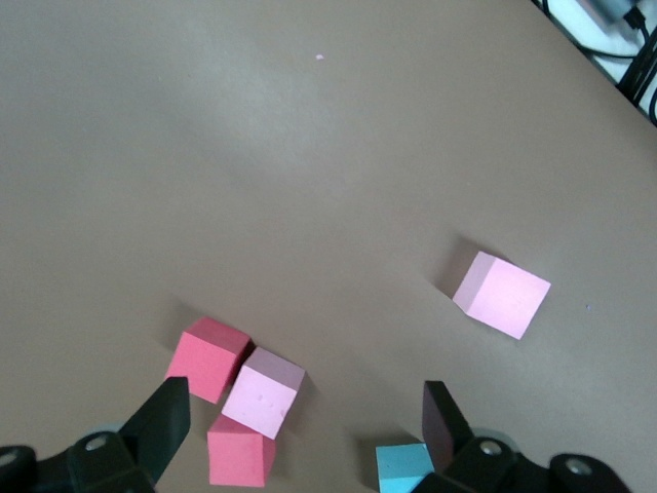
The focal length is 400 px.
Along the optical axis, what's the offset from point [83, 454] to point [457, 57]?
around 324 millimeters
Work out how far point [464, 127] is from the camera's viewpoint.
around 430 millimeters
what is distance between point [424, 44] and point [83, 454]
around 454 millimeters
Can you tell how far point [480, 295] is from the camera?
around 386 millimeters
